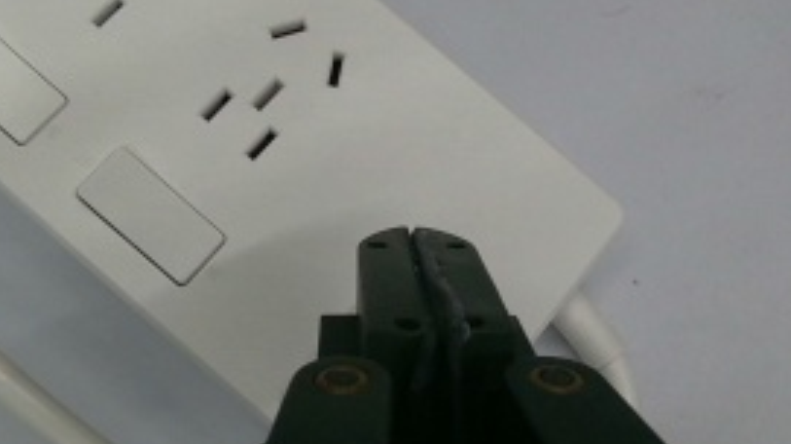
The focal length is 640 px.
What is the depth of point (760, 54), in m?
0.175
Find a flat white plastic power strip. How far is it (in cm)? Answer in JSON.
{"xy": [188, 115], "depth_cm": 13.3}
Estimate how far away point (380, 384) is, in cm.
7.5
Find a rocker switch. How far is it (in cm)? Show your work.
Position in the image: (150, 214)
Edges: (98, 169), (205, 264)
Apparent span = √((205 - 98)² + (264 - 169)²) = 143 px
Real span ≈ 2.9 cm
Distance from the camera = focal length × real span / apparent span = 640 × 2.9 / 143 = 13.0 cm
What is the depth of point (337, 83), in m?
0.137
